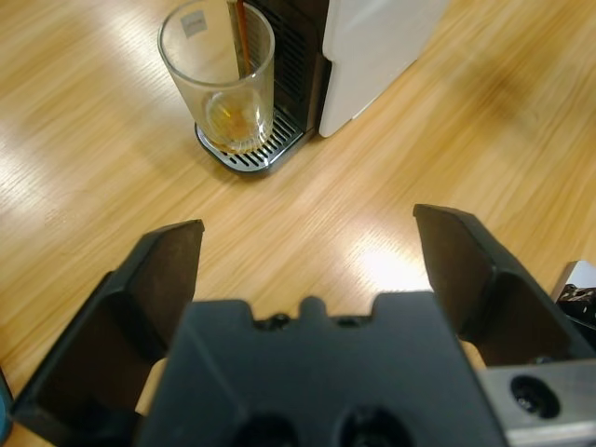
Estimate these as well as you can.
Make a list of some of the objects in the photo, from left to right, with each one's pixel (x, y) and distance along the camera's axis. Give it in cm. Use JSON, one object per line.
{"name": "clear drinking glass", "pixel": [233, 56], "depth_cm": 23.2}
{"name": "brown stir stick", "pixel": [242, 20], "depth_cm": 19.6}
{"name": "coffee machine", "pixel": [334, 58], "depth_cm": 18.1}

